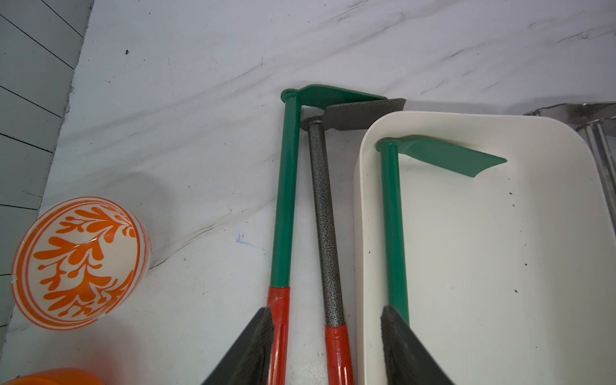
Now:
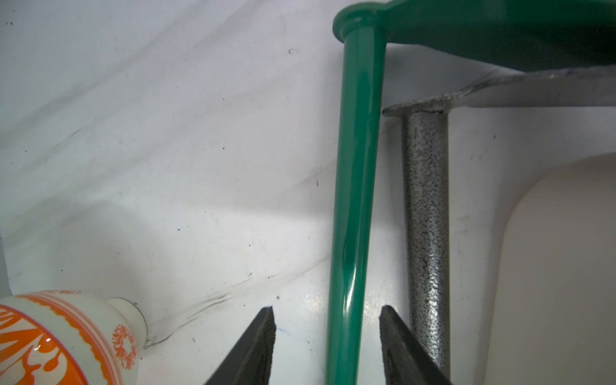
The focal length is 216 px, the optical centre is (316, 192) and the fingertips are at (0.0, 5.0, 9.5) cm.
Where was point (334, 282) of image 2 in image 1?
[279, 208]
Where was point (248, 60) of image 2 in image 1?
[242, 107]
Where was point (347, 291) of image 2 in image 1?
[285, 212]
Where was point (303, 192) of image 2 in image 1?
[264, 165]
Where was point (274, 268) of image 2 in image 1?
[246, 205]
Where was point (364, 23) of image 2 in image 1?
[292, 95]
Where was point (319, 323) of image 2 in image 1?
[270, 236]
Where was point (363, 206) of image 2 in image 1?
[292, 170]
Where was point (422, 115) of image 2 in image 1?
[313, 125]
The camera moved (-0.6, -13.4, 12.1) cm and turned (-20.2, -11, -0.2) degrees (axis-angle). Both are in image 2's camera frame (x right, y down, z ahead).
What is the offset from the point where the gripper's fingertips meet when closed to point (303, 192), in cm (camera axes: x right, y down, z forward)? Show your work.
Same point in image 1: (264, 165)
Lens distortion: small
Without the rotation = (264, 165) rotated by (20.2, 11, 0.2) degrees = (304, 82)
Parallax in y = 82 − 192 = -110 px
Pixels from centre = 82 − 192 = -110 px
Depth = (focal length × move down − pixels from centre × move ahead) / parallax = (216 × (-13.4) − (-110) × 12.1) / (-110) = (-2894.4 − (-1331)) / (-110) = -1563.4 / (-110) = 14.2 cm
Right of the camera = (x − centre x) × depth / focal length = (303 − 316) × 14.2 / 216 = -0.9 cm
Down from the camera = (y − centre y) × depth / focal length = (192 − 192) × 14.2 / 216 = 0.0 cm
Offset = (right, down, depth) − fingertips = (-0.9, 0.0, 14.2) − (0.0, 5.0, 9.5) = (-0.9, -5.0, 4.7) cm
If I closed now, would that point be between the fingertips? no
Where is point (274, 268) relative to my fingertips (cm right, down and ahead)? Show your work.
Same point in image 1: (246, 205)
Lens distortion: small
Without the rotation = (246, 205) rotated by (20.2, 11, 0.2) degrees = (288, 128)
Parallax in y = 128 − 268 = -140 px
Pixels from centre = 128 − 192 = -64 px
Depth = (focal length × move down − pixels from centre × move ahead) / parallax = (216 × (-13.4) − (-64) × 12.1) / (-140) = (-2894.4 − (-774.4)) / (-140) = -2120 / (-140) = 15.1 cm
Right of the camera ≈ -2.9 cm
Down from the camera ≈ 4.9 cm
Offset = (right, down, depth) − fingertips = (-2.9, 4.9, 15.1) − (0.0, 5.0, 9.5) = (-2.9, -0.1, 5.6) cm
If I closed now, would that point be between the fingertips? no
